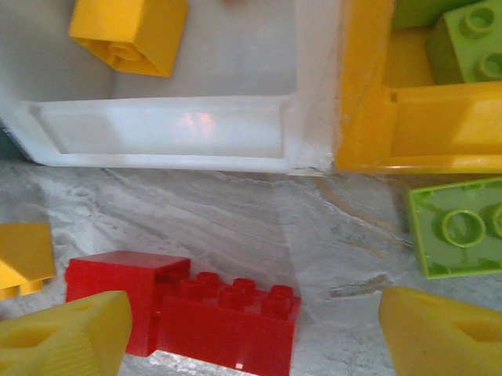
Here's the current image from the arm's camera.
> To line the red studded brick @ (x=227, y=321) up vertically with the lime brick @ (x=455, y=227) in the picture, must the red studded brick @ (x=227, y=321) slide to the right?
Yes.
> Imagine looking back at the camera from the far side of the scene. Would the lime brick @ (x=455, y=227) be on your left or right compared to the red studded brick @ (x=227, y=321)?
Left.
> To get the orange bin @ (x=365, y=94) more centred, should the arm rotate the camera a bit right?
Yes.
